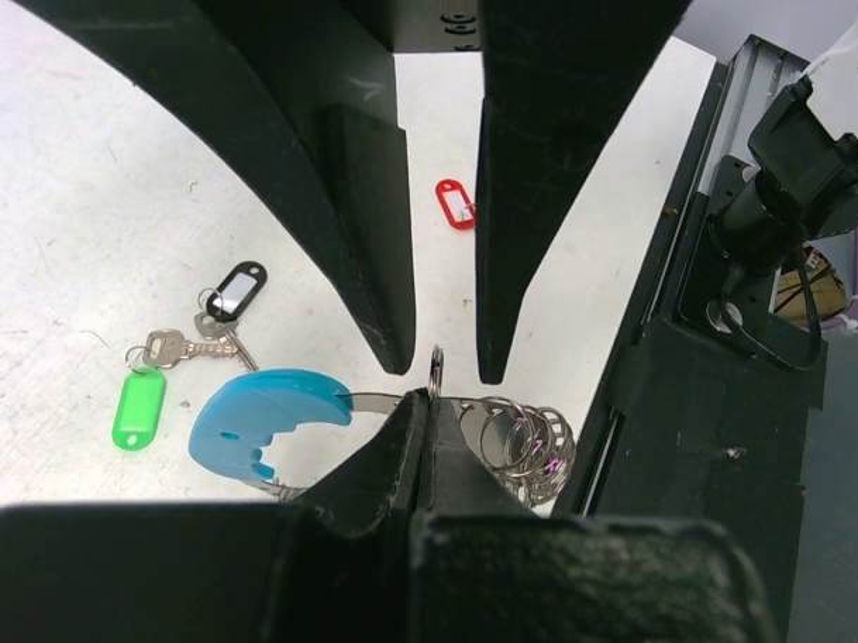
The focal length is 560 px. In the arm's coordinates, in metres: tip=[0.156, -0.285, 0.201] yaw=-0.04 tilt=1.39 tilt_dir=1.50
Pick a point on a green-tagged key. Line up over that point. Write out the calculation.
Green-tagged key: at (138, 409)
Spot straight below the gripper: (429, 408)
Gap right in the image: about -0.139 m
Gap up in the image: about 0.058 m
Image right, in the arm's axes = (cos(yaw), sin(yaw)) = (cos(-0.04), sin(-0.04)) = (0.999, -0.040)
Image up, in the arm's axes = (-sin(yaw), cos(yaw)) = (0.040, 0.999)
Move = gap right * image right + gap up * image up = -0.139 * (0.999, -0.040) + 0.058 * (0.040, 0.999) = (-0.137, 0.064) m
Goal = tip + move = (0.156, -0.285) + (-0.137, 0.064) = (0.019, -0.221) m
Length of the move = sqrt((-0.137)^2 + 0.064^2) = 0.151 m
Lined up before moving (within 0.02 m)? 0.151 >= 0.02, so no
